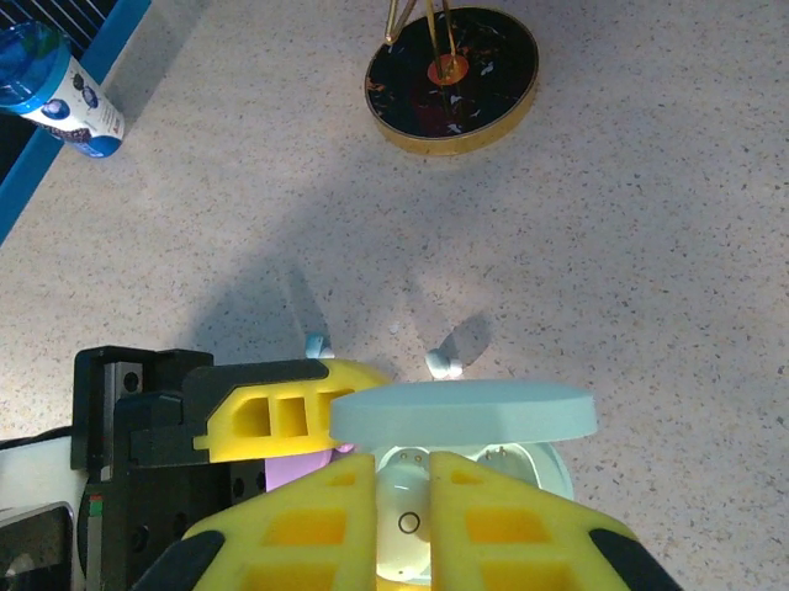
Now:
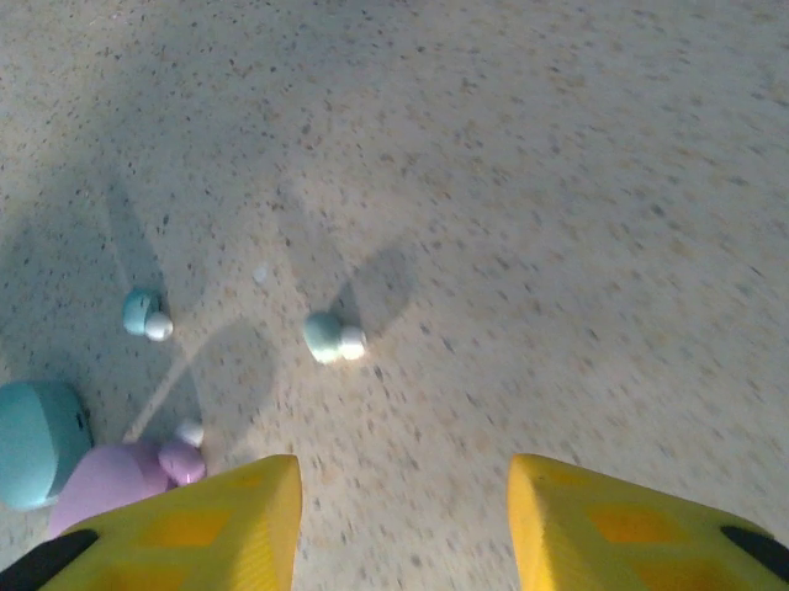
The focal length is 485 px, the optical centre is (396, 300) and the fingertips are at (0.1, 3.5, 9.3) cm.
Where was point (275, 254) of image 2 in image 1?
[404, 317]
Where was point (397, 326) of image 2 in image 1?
[480, 360]
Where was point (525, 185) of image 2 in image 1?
[554, 286]
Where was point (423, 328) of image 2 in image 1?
[496, 361]
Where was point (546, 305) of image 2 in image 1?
[566, 351]
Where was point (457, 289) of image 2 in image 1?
[516, 341]
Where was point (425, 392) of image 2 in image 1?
[497, 397]
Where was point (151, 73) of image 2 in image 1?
[323, 206]
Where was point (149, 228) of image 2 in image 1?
[318, 297]
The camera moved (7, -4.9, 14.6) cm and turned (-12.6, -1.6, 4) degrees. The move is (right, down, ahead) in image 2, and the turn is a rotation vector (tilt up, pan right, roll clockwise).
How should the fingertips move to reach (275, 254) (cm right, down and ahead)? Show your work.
Match in image 1: (404, 317)
Lens distortion: small
Corrected for the turn = (404, 317) rotated by (12.6, 1.6, -4) degrees = (415, 208)
Disparity in x = 415 - 275 = 140 px
Pixels from centre = 415 - 396 = 19 px
Depth = (focal length × move right - pixels from centre × move ahead) / disparity = (485 × 7 - 19 × 14.6) / 140 = (3395 - 277.4) / 140 = 3117.6 / 140 = 22.3 cm
Right of the camera = (x - centre x) × depth / focal length = (275 - 396) × 22.3 / 485 = -5.6 cm
Down from the camera = (y - centre y) × depth / focal length = (254 - 300) × 22.3 / 485 = -2.1 cm
Offset = (right, down, depth) - fingertips = (-5.6, -2.1, 22.3) - (0.1, 3.5, 9.3) = (-5.7, -5.6, 13.0) cm
Between the fingers? no
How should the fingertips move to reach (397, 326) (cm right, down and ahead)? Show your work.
Match in image 1: (480, 360)
Lens distortion: small
Corrected for the turn = (480, 360) rotated by (12.6, 1.6, -4) degrees = (494, 246)
Disparity in x = 494 - 397 = 97 px
Pixels from centre = 494 - 396 = 98 px
Depth = (focal length × move right - pixels from centre × move ahead) / disparity = (485 × 7 - 98 × 14.6) / 97 = (3395 - 1430.8) / 97 = 1964.2 / 97 = 20.2 cm
Right of the camera = (x - centre x) × depth / focal length = (397 - 396) × 20.2 / 485 = 0.0 cm
Down from the camera = (y - centre y) × depth / focal length = (326 - 300) × 20.2 / 485 = 1.1 cm
Offset = (right, down, depth) - fingertips = (0.0, 1.1, 20.2) - (0.1, 3.5, 9.3) = (-0.1, -2.4, 10.9) cm
Between the fingers? no
